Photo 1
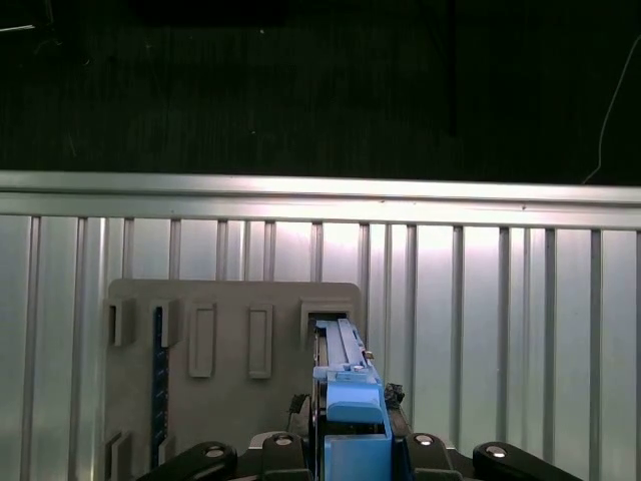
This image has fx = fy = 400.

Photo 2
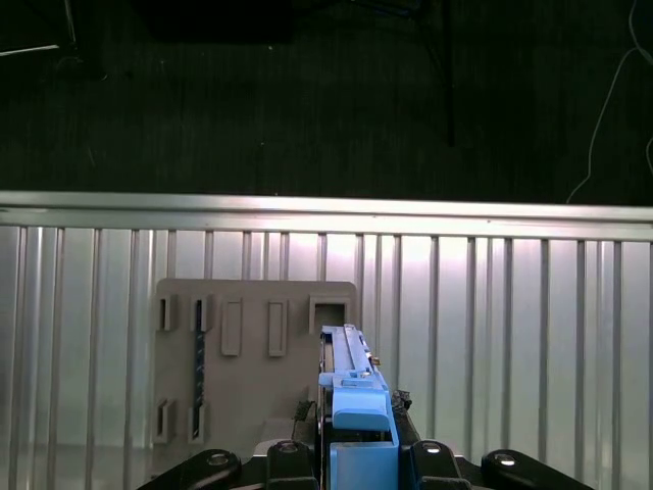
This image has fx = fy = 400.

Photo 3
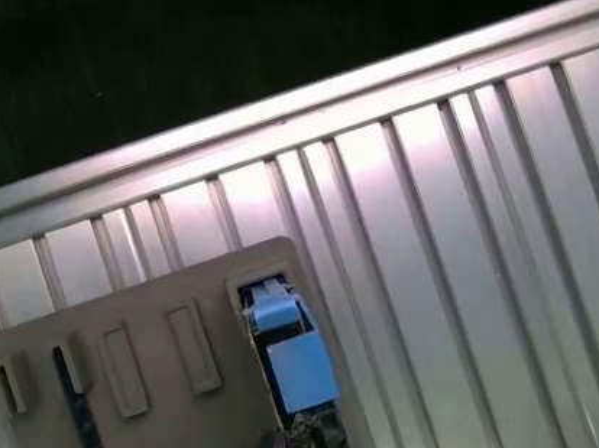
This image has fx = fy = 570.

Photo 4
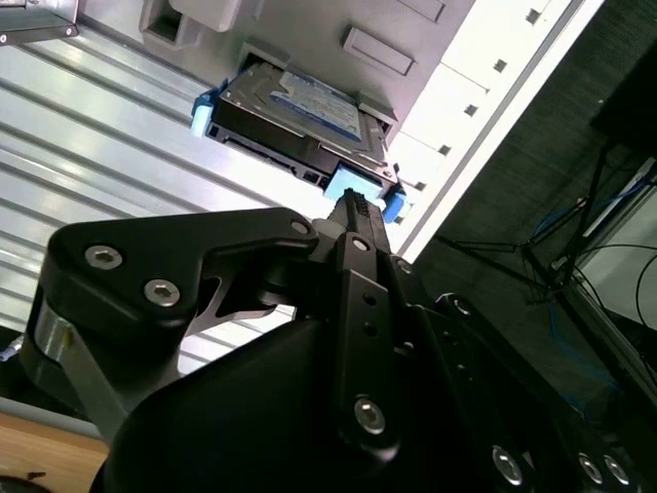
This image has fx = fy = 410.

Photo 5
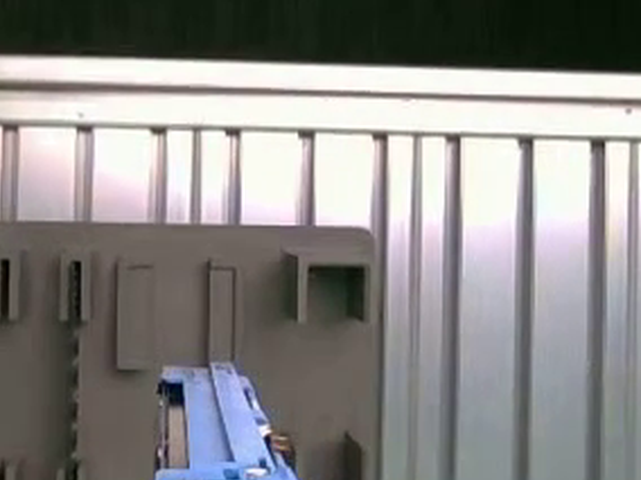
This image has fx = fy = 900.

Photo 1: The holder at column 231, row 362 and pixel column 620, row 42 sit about 147 centimetres from each other.
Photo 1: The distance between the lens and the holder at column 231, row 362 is 32 centimetres.
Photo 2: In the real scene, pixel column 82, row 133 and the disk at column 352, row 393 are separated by 140 centimetres, point to point.
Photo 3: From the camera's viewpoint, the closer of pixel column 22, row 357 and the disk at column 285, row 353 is the disk at column 285, row 353.
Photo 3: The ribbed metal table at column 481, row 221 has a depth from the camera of 38 centimetres.
